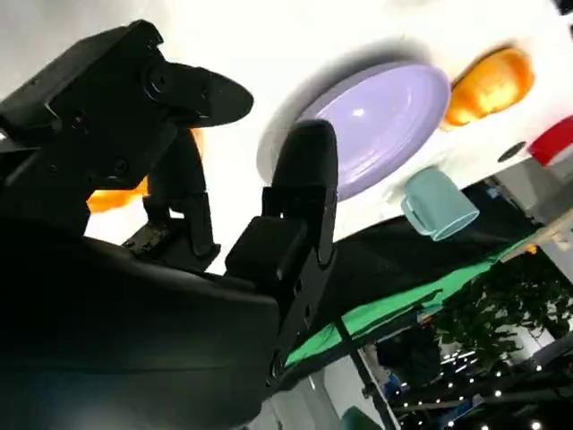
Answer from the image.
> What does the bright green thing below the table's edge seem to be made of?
Some kind of fabric
> I'd like the distance from the camera to the surface at column 326, row 322. Measure in inches. A rough figure will do.
about 36 in
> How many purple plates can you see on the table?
There is one purple plate.
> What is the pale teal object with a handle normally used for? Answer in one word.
Drinking
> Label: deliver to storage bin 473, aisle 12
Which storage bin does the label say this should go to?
Storage bin 473
